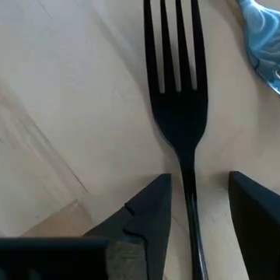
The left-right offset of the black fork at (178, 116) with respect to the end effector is 1.0 cm to the left.
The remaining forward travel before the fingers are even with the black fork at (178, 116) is 0.7 cm.
